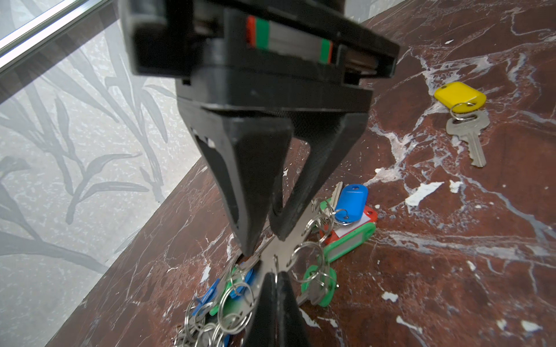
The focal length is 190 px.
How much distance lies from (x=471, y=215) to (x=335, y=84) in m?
0.128

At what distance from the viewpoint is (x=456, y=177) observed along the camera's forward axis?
140 millimetres

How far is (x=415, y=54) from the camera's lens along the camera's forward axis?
0.256 m

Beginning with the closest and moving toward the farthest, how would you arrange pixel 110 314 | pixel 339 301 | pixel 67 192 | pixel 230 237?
pixel 339 301
pixel 230 237
pixel 110 314
pixel 67 192

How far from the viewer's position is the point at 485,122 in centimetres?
14.9

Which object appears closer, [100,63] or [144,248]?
[144,248]

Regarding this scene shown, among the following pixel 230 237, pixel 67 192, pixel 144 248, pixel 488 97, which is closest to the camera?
pixel 488 97

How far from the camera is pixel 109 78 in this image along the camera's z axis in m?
0.484

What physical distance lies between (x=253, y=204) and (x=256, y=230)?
0.068 ft

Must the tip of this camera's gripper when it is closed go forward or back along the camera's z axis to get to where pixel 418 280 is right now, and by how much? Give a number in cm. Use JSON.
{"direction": "forward", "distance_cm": 2.5}

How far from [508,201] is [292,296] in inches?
5.54

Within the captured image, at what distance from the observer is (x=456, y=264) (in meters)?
0.113

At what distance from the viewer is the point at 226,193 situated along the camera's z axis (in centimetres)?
10.3

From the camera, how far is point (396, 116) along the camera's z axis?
8.27 inches

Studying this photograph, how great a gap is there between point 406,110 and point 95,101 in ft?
2.113

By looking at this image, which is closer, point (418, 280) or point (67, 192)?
point (418, 280)

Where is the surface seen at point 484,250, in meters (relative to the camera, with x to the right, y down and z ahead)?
(0.117, 0.041, 0.110)

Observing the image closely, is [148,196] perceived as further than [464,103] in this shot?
Yes

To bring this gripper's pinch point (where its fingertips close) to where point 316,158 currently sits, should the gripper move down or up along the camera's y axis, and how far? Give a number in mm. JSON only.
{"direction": "up", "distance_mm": 57}

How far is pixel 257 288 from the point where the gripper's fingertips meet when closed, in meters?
0.050

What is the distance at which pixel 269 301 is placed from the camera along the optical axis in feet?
0.242

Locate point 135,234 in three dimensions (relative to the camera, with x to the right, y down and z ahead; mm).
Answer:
(-393, 161, 543)

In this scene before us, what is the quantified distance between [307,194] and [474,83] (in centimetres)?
20.2

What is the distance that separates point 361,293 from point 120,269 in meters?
0.512

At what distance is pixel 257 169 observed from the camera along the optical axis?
0.217ft

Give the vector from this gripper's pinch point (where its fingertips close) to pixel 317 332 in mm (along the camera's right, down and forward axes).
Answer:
(29, 52, 40)

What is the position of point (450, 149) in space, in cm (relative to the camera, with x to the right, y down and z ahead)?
(13.8, -1.7, 15.5)
